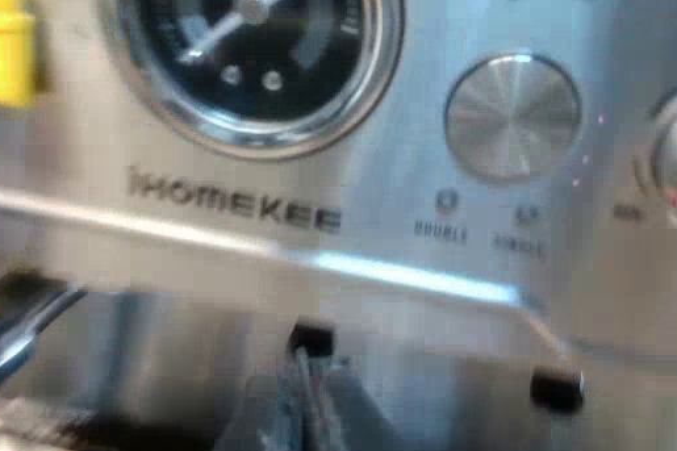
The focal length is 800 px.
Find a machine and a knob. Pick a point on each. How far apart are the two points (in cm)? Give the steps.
Machine: pixel (251, 217), depth ≈ 15.4 cm
Knob: pixel (512, 116), depth ≈ 13.3 cm
Difference in the image plane ≈ 4.7 cm
Depth difference = 15.4 - 13.3 = 2.1 cm
Straight-line distance = √(difference in the image plane² + depth difference²) = √(4.7² + 2.1²) = 5.1 cm
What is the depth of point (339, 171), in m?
0.15
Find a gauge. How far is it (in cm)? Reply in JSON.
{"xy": [251, 13], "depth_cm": 13.3}
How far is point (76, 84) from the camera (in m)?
0.15
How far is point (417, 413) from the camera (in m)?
0.32
